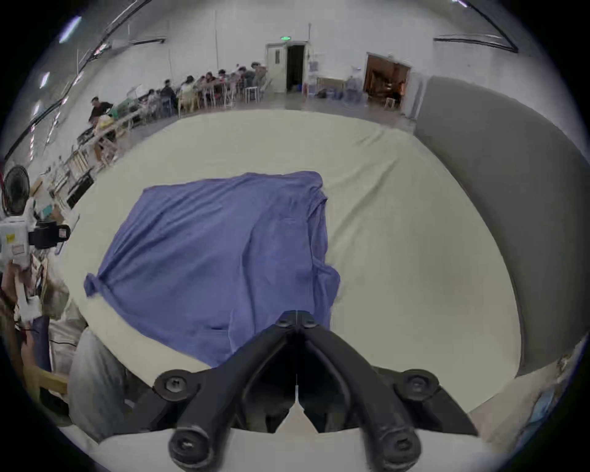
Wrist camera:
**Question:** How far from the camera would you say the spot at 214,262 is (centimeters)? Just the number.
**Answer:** 29.1

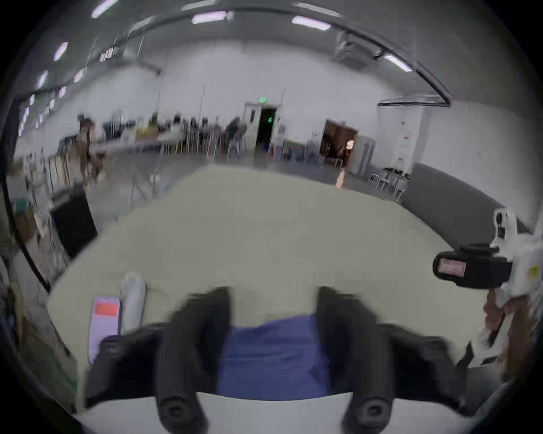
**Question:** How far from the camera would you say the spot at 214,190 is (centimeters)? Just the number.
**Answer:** 92.0

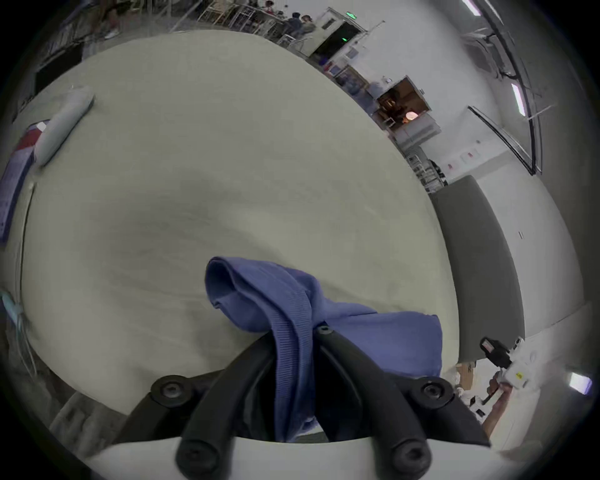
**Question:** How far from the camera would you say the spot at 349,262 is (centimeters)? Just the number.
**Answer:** 26.0

